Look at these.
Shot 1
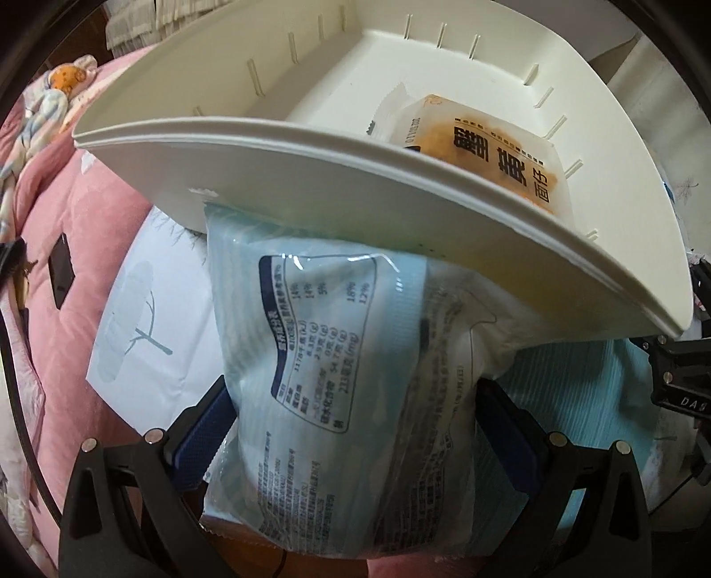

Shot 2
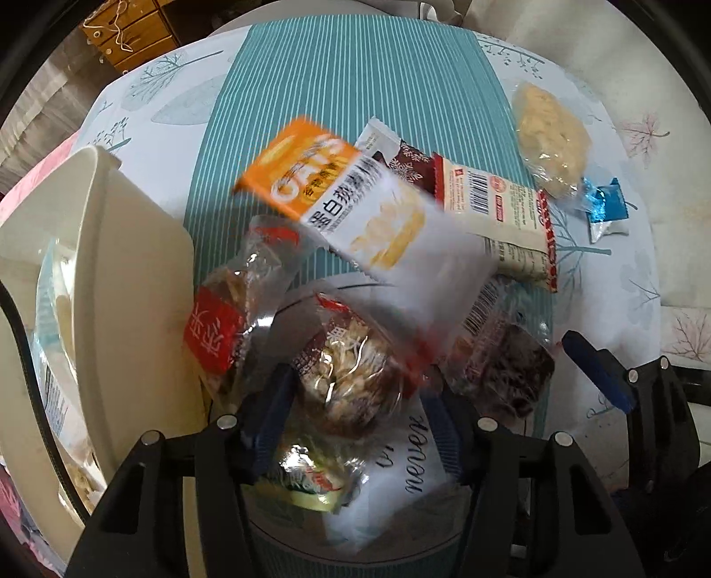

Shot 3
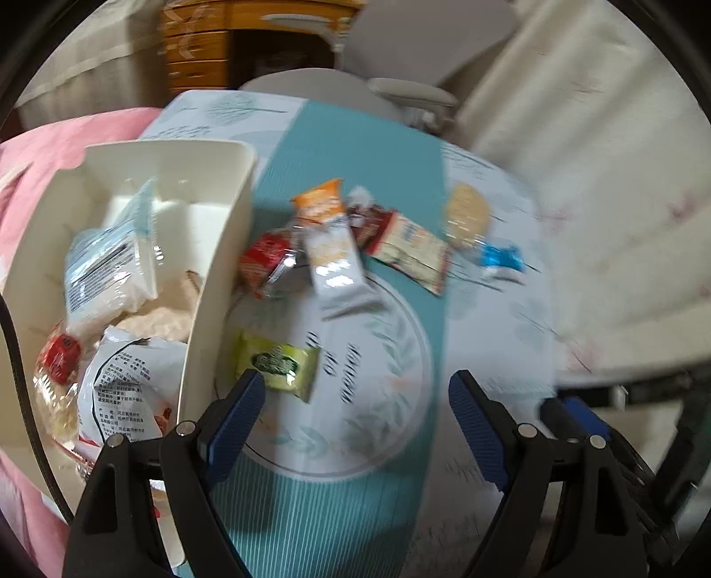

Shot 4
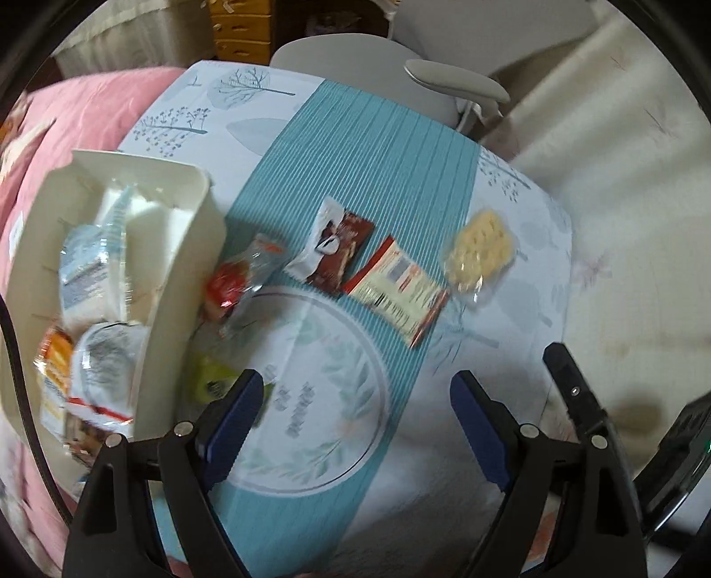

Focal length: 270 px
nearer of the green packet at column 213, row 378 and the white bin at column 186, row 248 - the white bin
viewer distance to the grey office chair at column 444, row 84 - 293 mm
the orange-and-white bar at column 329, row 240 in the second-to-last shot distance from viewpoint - 237 mm
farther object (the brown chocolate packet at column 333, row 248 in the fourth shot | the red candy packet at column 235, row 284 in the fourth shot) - the brown chocolate packet
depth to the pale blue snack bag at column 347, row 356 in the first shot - 65 mm
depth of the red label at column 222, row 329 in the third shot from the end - 102 mm
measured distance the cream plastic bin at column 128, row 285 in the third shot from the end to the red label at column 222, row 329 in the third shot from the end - 43 mm
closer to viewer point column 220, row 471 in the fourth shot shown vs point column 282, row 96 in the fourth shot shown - point column 220, row 471 in the fourth shot shown
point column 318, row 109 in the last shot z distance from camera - 266 mm
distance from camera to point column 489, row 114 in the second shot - 152 mm
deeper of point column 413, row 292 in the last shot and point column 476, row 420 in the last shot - point column 413, row 292 in the last shot
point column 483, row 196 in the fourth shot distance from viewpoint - 290 mm
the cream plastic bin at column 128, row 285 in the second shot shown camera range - 75 mm
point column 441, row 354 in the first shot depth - 73 mm
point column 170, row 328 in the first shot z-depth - 117 mm
